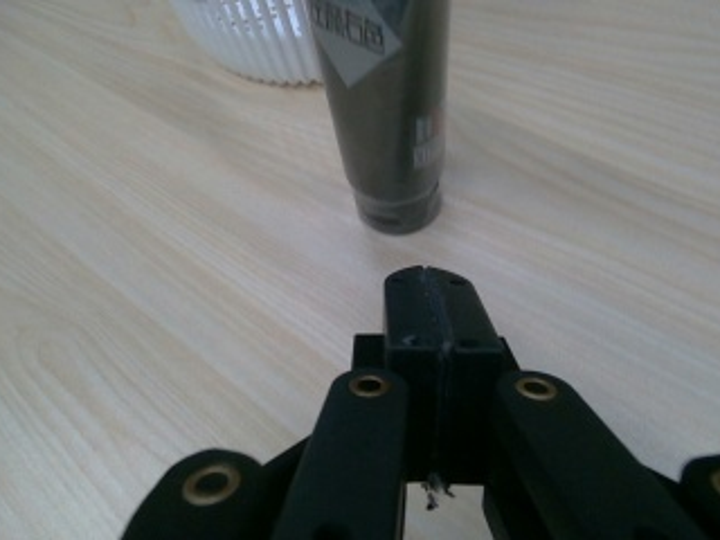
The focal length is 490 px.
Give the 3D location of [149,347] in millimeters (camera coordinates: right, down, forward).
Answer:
(-83, 31, 196)

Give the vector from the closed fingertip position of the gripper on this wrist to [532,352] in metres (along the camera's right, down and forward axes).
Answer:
(0.048, 0.023, 0.059)

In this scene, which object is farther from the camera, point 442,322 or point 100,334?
point 100,334

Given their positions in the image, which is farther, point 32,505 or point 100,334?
point 100,334

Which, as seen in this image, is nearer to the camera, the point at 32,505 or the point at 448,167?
the point at 32,505

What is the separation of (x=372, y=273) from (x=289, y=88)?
0.125 m

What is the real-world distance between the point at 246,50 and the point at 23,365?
174 millimetres

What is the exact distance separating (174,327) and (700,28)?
0.953ft

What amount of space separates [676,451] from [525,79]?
0.177m

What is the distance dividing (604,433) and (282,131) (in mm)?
217

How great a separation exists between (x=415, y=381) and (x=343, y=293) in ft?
0.383

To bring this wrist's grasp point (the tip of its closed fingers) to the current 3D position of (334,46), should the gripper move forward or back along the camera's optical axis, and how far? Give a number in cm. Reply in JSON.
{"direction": "forward", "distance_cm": 2.6}

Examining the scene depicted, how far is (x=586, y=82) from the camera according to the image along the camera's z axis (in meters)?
0.233

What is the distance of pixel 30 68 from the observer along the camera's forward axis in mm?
309

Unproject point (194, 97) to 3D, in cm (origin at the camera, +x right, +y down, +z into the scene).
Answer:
(-9.0, -9.4, 27.0)

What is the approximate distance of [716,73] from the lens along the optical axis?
0.734 feet

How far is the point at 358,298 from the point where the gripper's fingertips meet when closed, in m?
0.081

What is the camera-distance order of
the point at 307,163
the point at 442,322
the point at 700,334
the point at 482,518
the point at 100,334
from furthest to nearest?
the point at 307,163
the point at 100,334
the point at 700,334
the point at 482,518
the point at 442,322

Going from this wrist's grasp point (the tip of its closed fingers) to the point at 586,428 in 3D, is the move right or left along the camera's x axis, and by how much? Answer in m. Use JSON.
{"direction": "right", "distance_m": 0.017}

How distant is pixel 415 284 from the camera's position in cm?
10.9

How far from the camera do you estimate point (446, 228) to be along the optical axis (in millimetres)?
202

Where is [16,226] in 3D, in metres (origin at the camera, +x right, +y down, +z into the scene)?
(-0.167, -0.021, 0.241)

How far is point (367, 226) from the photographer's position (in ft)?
0.686

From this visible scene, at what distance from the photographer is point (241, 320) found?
196mm

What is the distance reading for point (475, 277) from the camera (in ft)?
0.620

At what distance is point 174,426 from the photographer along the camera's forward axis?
17.8 centimetres

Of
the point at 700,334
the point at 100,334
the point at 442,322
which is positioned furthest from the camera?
the point at 100,334
